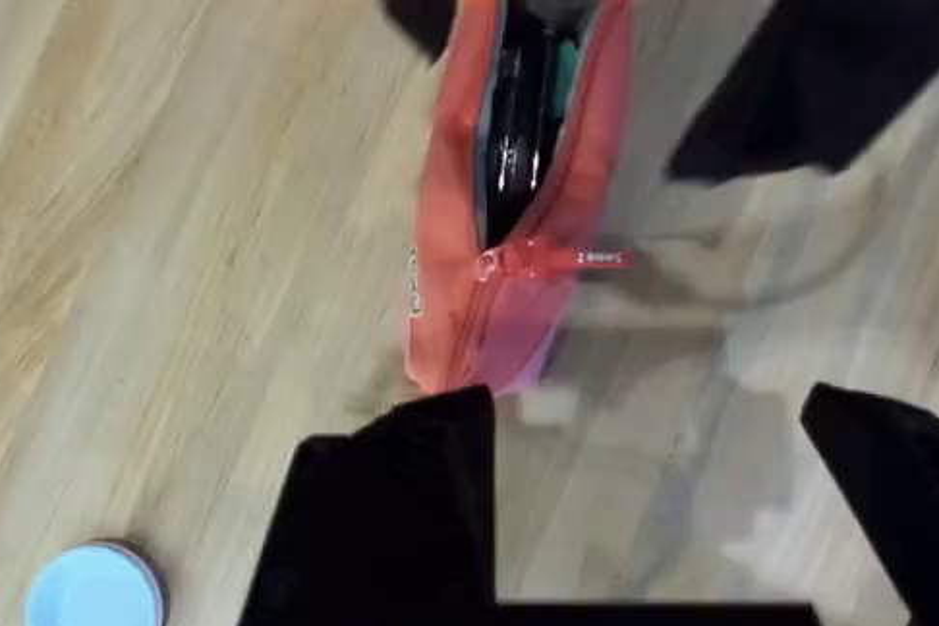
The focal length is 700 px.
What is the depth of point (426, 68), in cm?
42.3
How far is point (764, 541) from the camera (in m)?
0.390
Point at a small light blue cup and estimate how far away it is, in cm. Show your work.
Location: (95, 613)
Edge pixels: (24, 613), (167, 613)
Size in the image = 167 - 24 = 143 px
Real size: about 8.5 cm
Distance = focal length * real size / size in the image = 700 * 8.5 / 143 = 41.6 cm
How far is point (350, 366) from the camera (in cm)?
41.6
